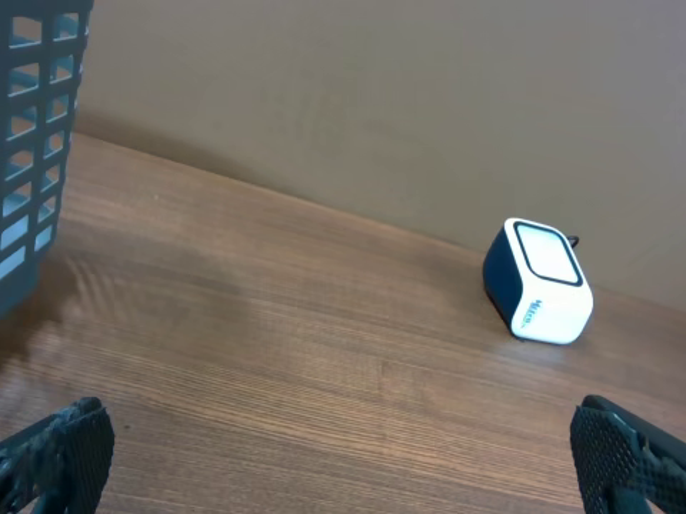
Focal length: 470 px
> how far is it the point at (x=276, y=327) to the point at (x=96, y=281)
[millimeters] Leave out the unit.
147
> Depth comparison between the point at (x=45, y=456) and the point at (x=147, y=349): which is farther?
point at (x=147, y=349)
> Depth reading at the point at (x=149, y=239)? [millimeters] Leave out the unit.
439
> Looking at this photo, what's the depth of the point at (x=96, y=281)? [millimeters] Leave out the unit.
366
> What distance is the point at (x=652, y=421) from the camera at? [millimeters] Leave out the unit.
435
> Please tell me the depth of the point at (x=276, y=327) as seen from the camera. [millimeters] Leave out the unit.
387
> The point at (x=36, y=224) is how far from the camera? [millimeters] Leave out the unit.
294
